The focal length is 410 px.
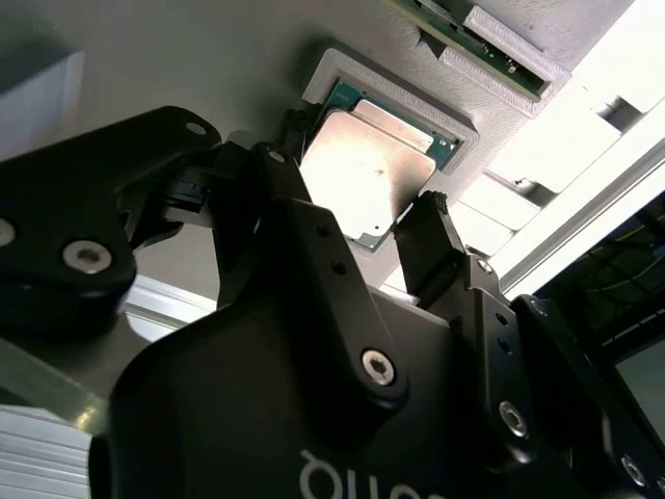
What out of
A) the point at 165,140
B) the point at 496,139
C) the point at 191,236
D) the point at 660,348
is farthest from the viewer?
the point at 660,348

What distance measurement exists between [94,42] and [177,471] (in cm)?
13.3

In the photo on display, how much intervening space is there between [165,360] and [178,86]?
107 mm

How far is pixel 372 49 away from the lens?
0.129 meters

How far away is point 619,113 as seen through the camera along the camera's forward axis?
0.150 metres

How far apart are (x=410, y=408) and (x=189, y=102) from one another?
121 mm

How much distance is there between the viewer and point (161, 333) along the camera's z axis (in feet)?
0.756

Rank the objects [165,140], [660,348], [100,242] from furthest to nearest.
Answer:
[660,348], [165,140], [100,242]

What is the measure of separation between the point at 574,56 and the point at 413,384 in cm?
11.8

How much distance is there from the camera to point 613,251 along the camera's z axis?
124.2 cm

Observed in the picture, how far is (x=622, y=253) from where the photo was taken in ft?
4.102

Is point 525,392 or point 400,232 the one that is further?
point 400,232

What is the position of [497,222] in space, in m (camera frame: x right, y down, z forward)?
(0.074, -0.011, 0.182)

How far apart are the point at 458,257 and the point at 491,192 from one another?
5.5 cm

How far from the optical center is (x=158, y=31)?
0.415 ft

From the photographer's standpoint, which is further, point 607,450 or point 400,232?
point 400,232

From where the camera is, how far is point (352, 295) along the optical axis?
0.258ft

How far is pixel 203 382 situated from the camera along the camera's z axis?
6.0 centimetres

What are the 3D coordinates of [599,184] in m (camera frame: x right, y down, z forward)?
(0.111, -0.026, 0.168)

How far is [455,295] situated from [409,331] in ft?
0.097

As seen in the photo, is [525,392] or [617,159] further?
[617,159]

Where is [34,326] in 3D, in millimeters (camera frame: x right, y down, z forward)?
(-43, 12, 60)

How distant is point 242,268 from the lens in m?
0.104
